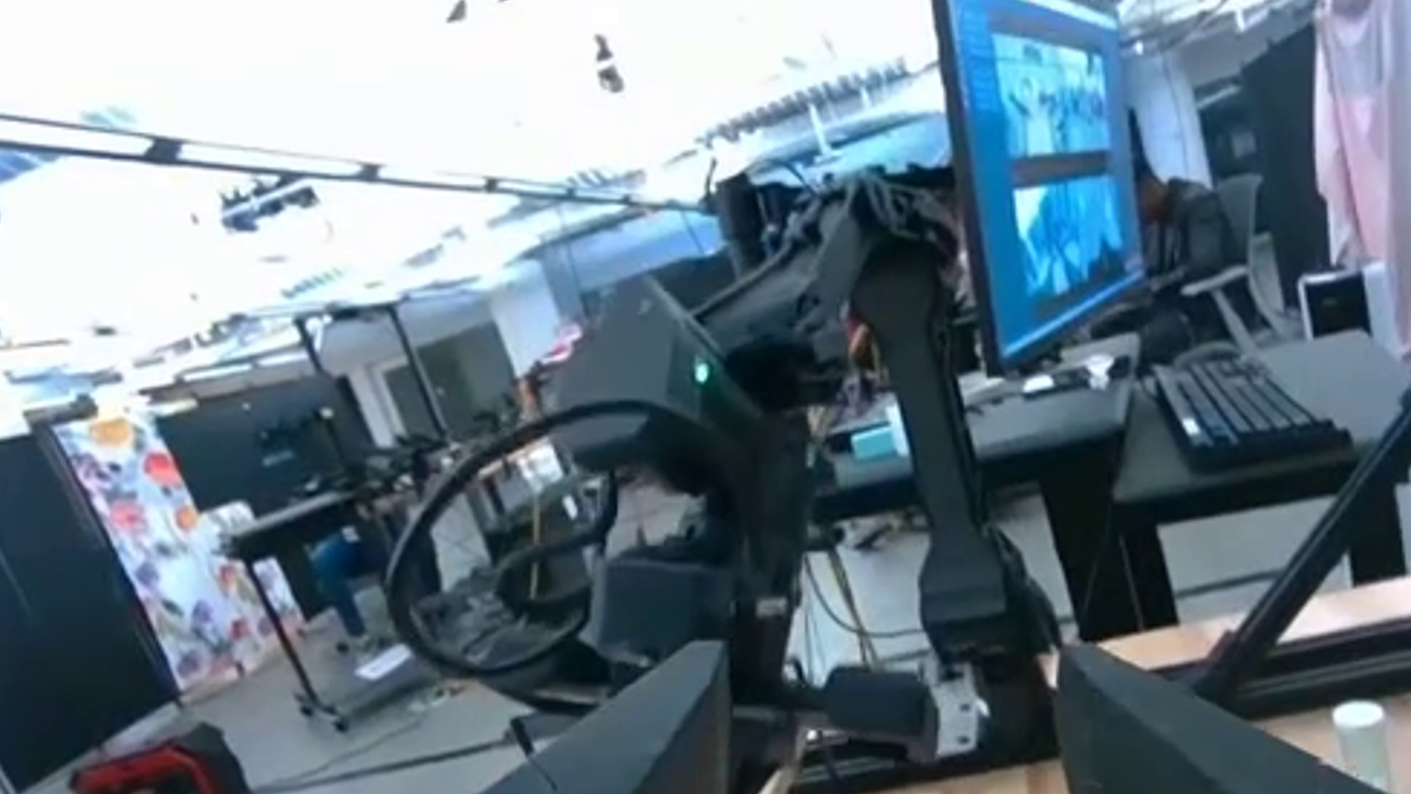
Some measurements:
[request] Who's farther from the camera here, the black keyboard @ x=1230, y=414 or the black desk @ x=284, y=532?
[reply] The black desk, by depth.
